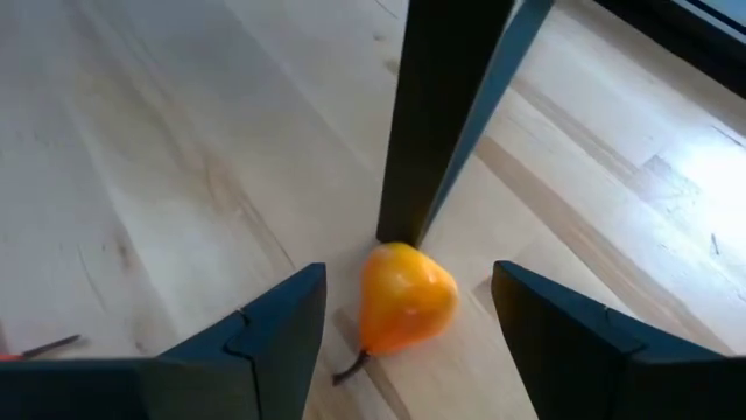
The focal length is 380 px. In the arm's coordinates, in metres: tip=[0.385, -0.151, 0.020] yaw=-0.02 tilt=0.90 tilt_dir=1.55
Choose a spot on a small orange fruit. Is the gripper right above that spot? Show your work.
Small orange fruit: at (406, 298)
Going straight down, the gripper lands at: (416, 277)
Offset right in the picture ≈ -0.003 m
Offset up in the picture ≈ -0.006 m
Picture right, in the arm's axes = (cos(yaw), sin(yaw)) = (cos(-0.02), sin(-0.02)) = (1.000, -0.020)
Picture up, in the arm's axes = (-sin(yaw), cos(yaw)) = (0.020, 1.000)
Move = offset right × picture right + offset up × picture up = -0.003 × (1.000, -0.020) + (-0.006) × (0.020, 1.000) = (-0.003, -0.006) m
New position = tip + move = (0.385, -0.151) + (-0.003, -0.006) = (0.382, -0.157) m
Distance to move = √((-0.003)² + (-0.006)²) = 0.007 m
Lined up (within 0.02 m)? 0.007 < 0.02, so yes
